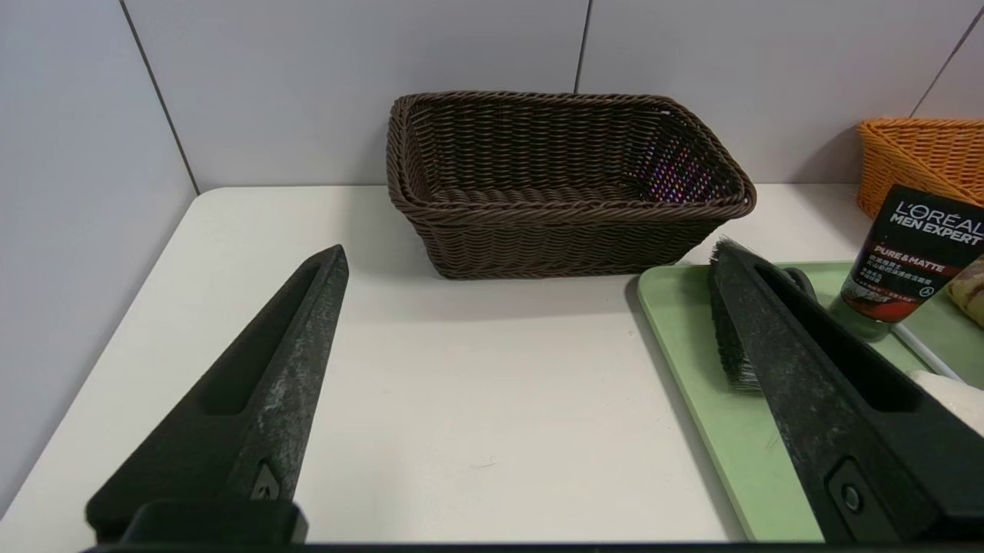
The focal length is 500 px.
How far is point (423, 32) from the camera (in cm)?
45.2
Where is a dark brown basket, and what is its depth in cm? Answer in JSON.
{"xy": [555, 185], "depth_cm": 55.2}
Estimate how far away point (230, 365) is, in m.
0.080
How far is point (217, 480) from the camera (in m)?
0.062
